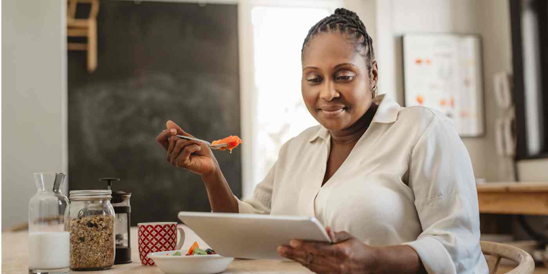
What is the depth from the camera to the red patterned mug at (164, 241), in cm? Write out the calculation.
Opposite edges: (137, 239), (185, 239)
Physical span across the view ~ 9.8 cm
Span in pixels = 185 - 137 = 48 px
Focal length ~ 560 px
Depth = focal length * physical span / span in pixels = 560 * 9.8 / 48 = 114.3 cm
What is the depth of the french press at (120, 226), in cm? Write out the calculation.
Opposite edges: (113, 177), (128, 263)
Physical span across the view ~ 18.3 cm
Span in pixels = sqrt((128 - 113)**2 + (263 - 177)**2) = 87 px
Depth = focal length * physical span / span in pixels = 560 * 18.3 / 87 = 117.8 cm
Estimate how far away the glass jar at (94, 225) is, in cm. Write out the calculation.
Opposite edges: (91, 189), (91, 270)
Physical span across the view ~ 14.9 cm
Span in pixels = 270 - 189 = 81 px
Depth = focal length * physical span / span in pixels = 560 * 14.9 / 81 = 103.0 cm
